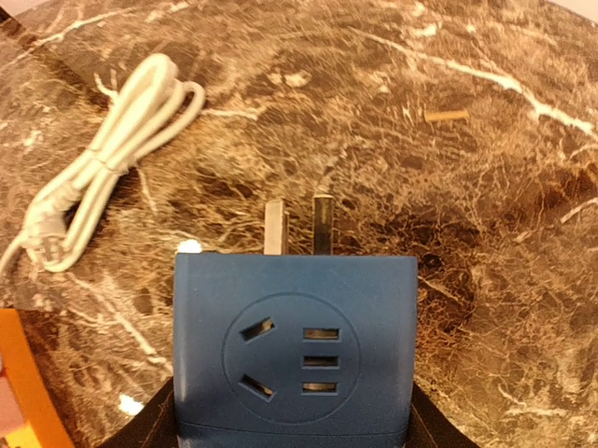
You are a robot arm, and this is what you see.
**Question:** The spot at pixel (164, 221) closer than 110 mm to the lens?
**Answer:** Nope.

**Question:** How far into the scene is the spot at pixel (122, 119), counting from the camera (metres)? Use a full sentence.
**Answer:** The estimated depth of the spot at pixel (122, 119) from the camera is 0.178 m.

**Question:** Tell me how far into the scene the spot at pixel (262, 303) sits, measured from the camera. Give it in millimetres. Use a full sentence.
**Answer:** The distance from the camera to the spot at pixel (262, 303) is 70 mm.

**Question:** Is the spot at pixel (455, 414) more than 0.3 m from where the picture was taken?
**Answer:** Nope.

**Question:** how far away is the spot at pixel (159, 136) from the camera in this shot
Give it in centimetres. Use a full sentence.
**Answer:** From where the picture was taken, the spot at pixel (159, 136) is about 19.4 cm away.

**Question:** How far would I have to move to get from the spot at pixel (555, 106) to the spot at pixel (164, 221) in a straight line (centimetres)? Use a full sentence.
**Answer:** The vector from the spot at pixel (555, 106) to the spot at pixel (164, 221) has a length of 28.0 cm.

